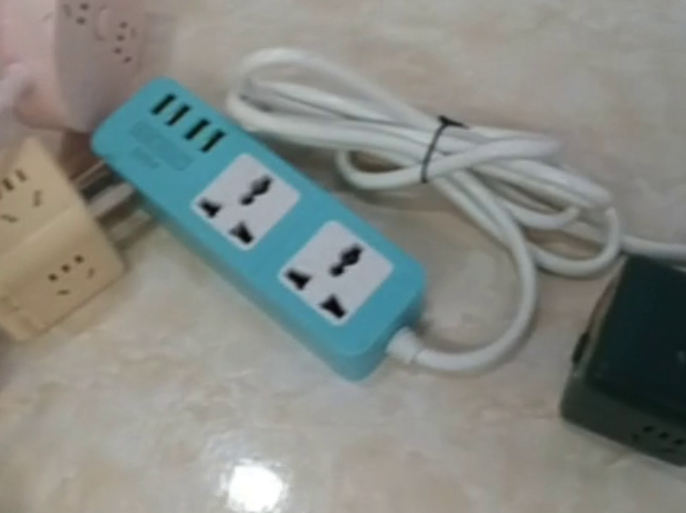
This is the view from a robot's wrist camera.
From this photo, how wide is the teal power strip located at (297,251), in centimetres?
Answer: ~5.2 cm
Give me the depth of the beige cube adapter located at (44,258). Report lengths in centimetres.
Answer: ~30.7 cm
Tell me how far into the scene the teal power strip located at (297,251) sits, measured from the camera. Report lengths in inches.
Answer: ~12.7 in
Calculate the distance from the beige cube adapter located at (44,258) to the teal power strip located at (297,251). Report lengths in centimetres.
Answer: ~9.9 cm
